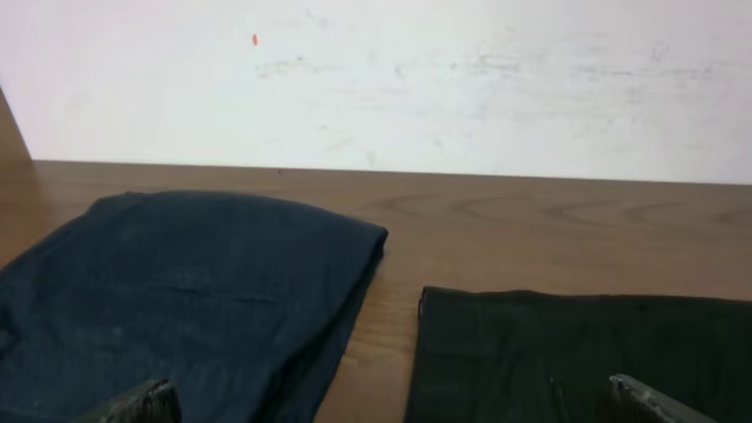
the navy garment near (169,311) left-right offset from the gripper axis:
left 150 millimeters
lateral correction for the black garment near (607,366):
right
remaining gripper advance to the navy garment near (169,311):
177 millimeters
fingers to the black garment near (607,366) forward along the gripper's pointing direction:
169 millimeters
